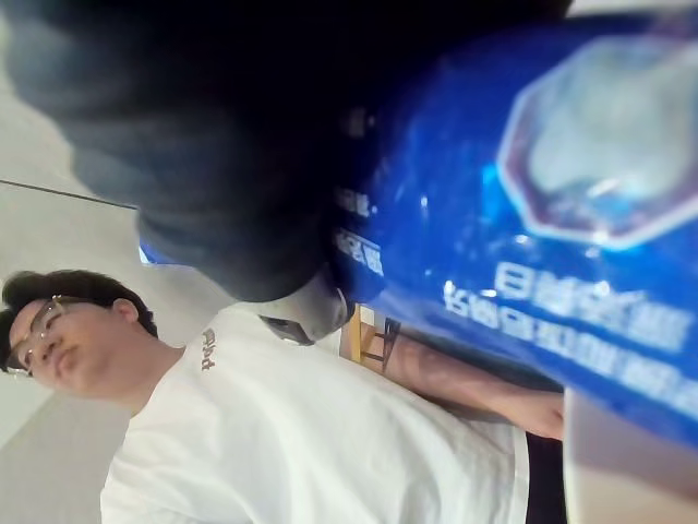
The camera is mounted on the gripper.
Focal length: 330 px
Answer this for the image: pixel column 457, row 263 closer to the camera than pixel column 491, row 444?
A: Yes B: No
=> A: Yes
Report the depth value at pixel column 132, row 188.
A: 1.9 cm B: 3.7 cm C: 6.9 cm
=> C: 6.9 cm
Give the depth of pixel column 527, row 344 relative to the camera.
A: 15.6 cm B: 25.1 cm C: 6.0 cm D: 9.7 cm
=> C: 6.0 cm
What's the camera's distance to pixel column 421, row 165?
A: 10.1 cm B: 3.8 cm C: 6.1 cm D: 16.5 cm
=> C: 6.1 cm
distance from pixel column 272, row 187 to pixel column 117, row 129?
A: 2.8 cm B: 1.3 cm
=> A: 2.8 cm
